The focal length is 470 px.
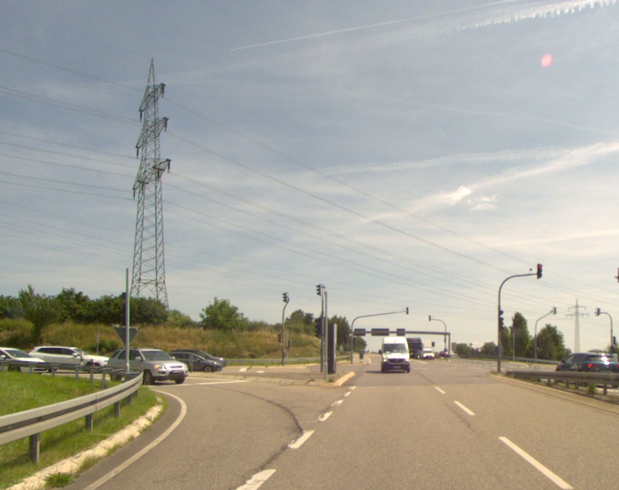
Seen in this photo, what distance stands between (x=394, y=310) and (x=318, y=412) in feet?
136

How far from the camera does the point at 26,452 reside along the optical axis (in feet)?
19.9

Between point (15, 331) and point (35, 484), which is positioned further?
point (15, 331)

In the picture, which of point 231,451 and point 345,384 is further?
point 345,384

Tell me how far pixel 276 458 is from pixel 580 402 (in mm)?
9217

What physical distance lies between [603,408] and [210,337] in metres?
55.9

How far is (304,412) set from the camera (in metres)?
12.5

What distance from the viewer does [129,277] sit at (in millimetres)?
18357

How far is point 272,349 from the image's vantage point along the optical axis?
207 feet

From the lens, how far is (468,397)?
14.3 metres

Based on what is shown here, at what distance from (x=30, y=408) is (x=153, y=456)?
7493mm

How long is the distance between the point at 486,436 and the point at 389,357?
2362cm

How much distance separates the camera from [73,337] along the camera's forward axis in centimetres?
5746

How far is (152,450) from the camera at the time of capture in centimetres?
815

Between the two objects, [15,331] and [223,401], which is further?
[15,331]

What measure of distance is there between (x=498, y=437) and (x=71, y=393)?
1715 cm

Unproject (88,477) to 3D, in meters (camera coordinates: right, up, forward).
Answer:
(-2.92, -3.07, 6.31)

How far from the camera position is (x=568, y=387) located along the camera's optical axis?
46.3 feet

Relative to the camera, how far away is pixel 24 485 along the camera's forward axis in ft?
18.7

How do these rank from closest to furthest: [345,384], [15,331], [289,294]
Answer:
[345,384], [289,294], [15,331]

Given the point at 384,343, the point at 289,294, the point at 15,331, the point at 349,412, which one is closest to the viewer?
the point at 349,412

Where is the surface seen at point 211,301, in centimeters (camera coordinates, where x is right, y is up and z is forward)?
(-1329, -821, 7010)

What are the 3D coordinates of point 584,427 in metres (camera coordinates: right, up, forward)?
(5.56, -3.57, 8.25)
